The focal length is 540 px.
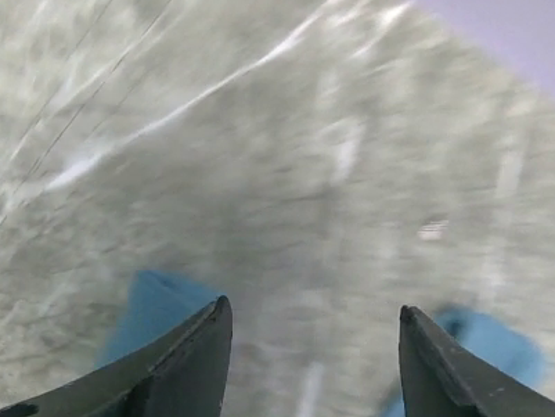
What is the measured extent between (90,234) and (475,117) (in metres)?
0.18

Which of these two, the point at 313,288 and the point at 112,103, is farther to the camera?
the point at 313,288

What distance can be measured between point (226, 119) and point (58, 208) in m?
0.07

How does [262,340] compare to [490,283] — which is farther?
[490,283]

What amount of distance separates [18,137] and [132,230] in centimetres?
4.7

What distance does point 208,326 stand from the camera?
123 mm

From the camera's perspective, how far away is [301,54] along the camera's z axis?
22.6 centimetres

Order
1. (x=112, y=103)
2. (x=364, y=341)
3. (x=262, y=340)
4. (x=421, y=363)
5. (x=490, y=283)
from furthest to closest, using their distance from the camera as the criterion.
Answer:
1. (x=490, y=283)
2. (x=364, y=341)
3. (x=262, y=340)
4. (x=112, y=103)
5. (x=421, y=363)

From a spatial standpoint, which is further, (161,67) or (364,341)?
(364,341)

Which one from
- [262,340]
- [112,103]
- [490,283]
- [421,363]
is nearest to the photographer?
[421,363]

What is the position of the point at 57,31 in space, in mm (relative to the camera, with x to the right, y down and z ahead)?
(-72, -58, 191)

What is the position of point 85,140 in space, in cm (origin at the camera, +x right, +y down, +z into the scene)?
(-6.6, -2.3, 19.6)

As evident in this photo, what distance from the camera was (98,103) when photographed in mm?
197

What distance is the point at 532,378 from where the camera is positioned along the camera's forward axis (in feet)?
0.95

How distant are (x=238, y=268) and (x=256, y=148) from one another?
0.05m

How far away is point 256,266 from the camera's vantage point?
0.22 meters

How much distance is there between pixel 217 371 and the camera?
13.3 cm

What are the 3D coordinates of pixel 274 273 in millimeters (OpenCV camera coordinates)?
(-1, 27, 227)

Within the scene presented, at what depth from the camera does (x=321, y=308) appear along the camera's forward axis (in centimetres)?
23.7

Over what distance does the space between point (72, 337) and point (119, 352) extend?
0.02m

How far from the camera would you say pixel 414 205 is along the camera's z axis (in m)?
0.25

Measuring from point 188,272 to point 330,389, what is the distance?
0.09 m

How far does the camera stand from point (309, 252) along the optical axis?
0.23m
